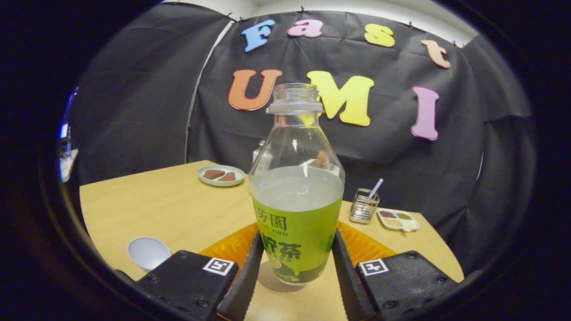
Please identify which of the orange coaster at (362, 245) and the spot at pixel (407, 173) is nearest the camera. the orange coaster at (362, 245)
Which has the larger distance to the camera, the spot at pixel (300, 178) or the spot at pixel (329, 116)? the spot at pixel (329, 116)
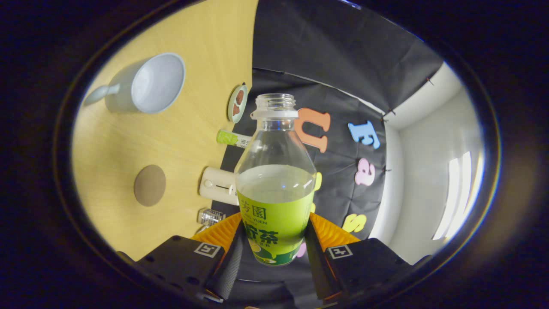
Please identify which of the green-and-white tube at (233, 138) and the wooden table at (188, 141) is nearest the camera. the wooden table
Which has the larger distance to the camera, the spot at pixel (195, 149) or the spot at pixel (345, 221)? the spot at pixel (345, 221)
